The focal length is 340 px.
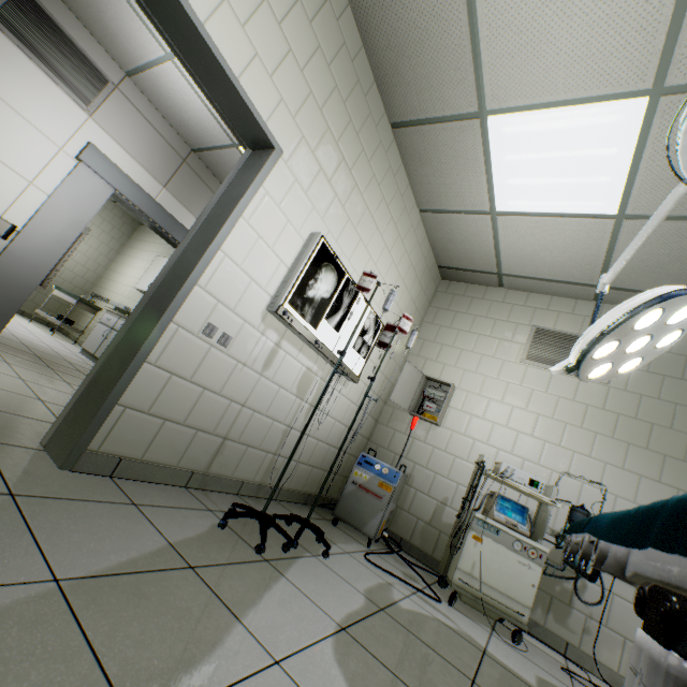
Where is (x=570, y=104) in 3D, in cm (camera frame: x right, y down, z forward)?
(151, -159, 229)

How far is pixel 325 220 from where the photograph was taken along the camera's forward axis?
8.78 feet

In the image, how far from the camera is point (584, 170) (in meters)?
2.61

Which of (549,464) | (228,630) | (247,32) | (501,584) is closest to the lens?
(228,630)

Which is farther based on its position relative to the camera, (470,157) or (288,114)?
(470,157)

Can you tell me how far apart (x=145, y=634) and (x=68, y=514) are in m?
0.64

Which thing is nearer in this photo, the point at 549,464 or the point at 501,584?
the point at 501,584

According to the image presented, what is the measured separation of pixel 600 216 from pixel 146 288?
22.7 feet

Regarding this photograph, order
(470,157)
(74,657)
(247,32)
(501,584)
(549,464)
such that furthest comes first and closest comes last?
(549,464), (470,157), (501,584), (247,32), (74,657)

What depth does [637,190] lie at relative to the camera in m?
2.57

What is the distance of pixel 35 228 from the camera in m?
3.67

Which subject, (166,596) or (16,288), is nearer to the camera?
(166,596)

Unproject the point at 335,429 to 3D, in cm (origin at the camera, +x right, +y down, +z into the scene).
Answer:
(-8, 90, 356)

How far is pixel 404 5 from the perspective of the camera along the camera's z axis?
2.21 m

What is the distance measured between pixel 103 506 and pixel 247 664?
93 cm

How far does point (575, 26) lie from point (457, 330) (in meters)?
2.95

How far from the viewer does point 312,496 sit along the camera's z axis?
11.4ft

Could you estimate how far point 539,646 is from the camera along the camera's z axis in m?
2.65

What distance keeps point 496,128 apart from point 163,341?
281 cm

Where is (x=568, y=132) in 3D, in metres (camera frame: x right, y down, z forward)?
(1.59, -1.49, 2.43)

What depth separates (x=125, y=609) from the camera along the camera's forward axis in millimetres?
1003

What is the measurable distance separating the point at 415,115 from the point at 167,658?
350 cm

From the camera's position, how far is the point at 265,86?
200cm
